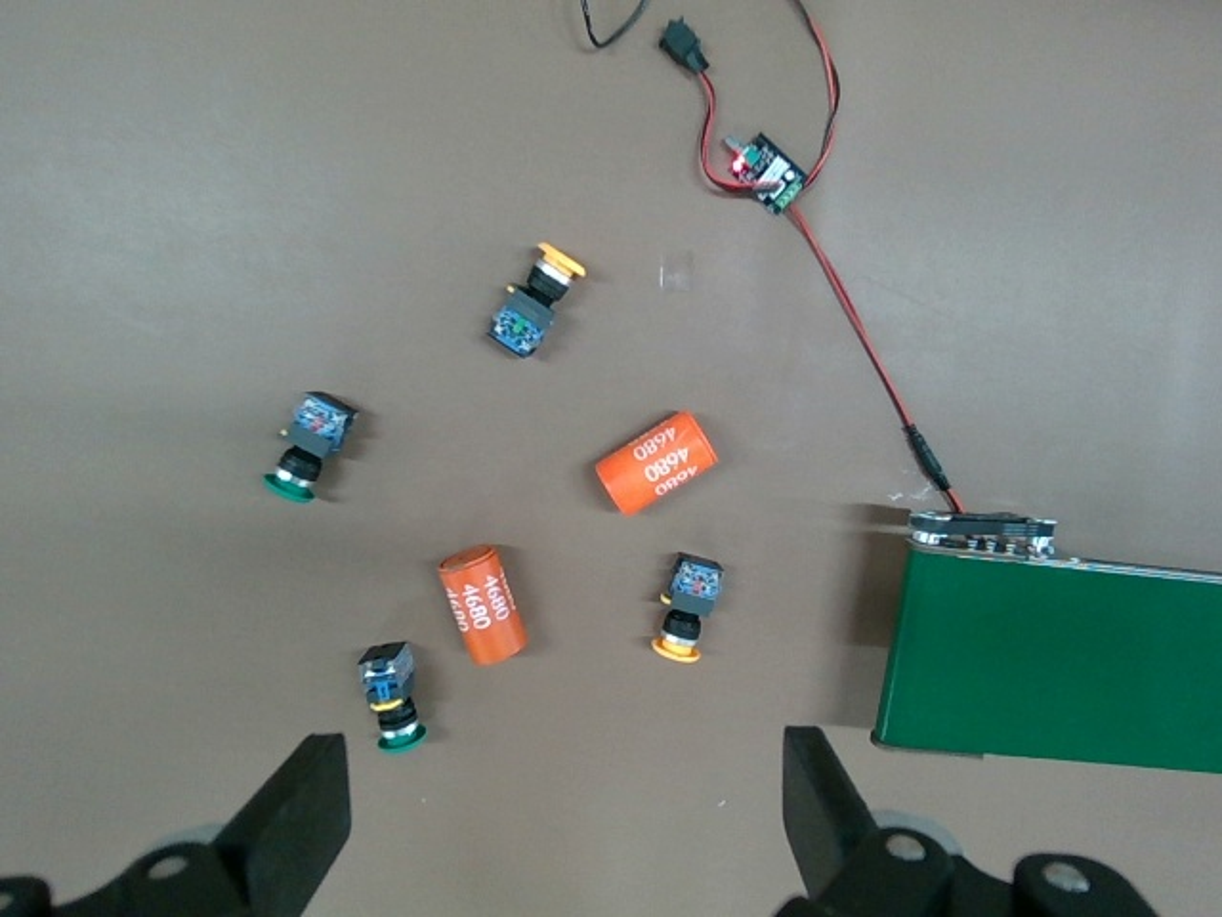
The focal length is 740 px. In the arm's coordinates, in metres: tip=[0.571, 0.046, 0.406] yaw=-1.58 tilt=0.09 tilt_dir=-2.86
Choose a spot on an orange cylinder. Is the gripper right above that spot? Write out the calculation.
Orange cylinder: at (673, 453)
Where the gripper would land: (589, 455)
Offset right in the picture ≈ 0.060 m
Offset up in the picture ≈ 0.007 m
Picture right, in the arm's axes = (cos(yaw), sin(yaw)) = (cos(-1.58), sin(-1.58)) = (-0.009, -1.000)
Picture up, in the arm's axes = (-sin(yaw), cos(yaw)) = (1.000, -0.009)
Move = offset right * picture right + offset up * picture up = 0.060 * (-0.009, -1.000) + 0.007 * (1.000, -0.009) = (0.006, -0.060) m
Goal = tip + move = (0.571, 0.046) + (0.006, -0.060) = (0.577, -0.014) m
Length of the move = sqrt(0.006^2 + (-0.060)^2) = 0.060 m
Lined up (within 0.02 m)? 0.060 >= 0.02, so no
